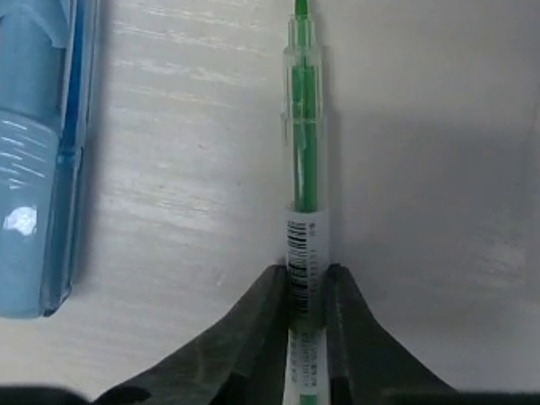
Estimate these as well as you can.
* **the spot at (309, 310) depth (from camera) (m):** 0.146
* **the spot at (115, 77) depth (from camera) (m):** 0.134
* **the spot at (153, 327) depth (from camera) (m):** 0.157
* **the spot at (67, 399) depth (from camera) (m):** 0.040
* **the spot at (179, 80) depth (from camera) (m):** 0.133
